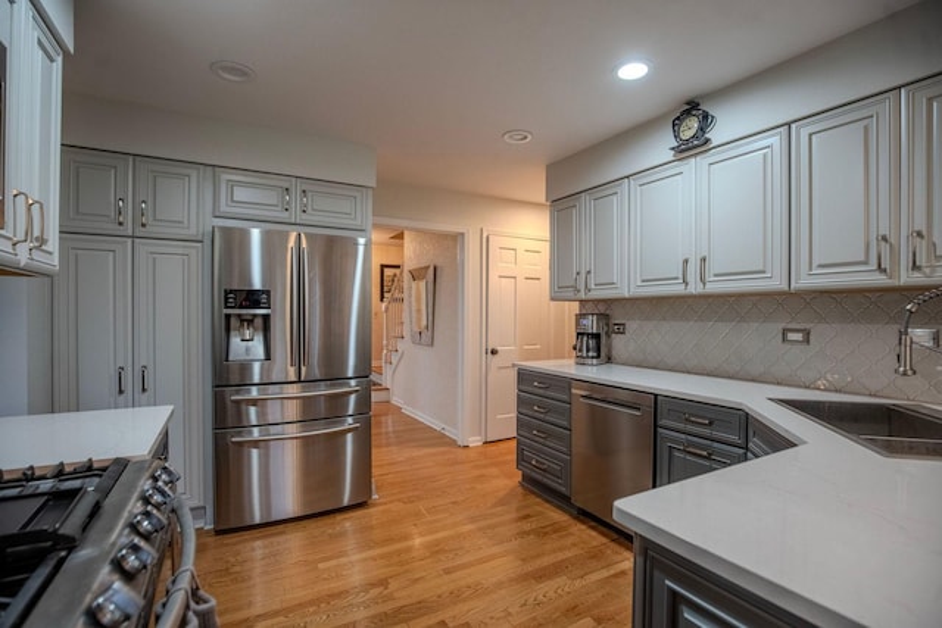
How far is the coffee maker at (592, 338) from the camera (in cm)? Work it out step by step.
Opposite edges: (592, 312), (592, 364)
Actual size ≈ 38.0 cm
Size in pixels = 364 - 312 = 52 px
Focal length ≈ 460 px
Depth = focal length * actual size / size in pixels = 460 * 38.0 / 52 = 336.2 cm
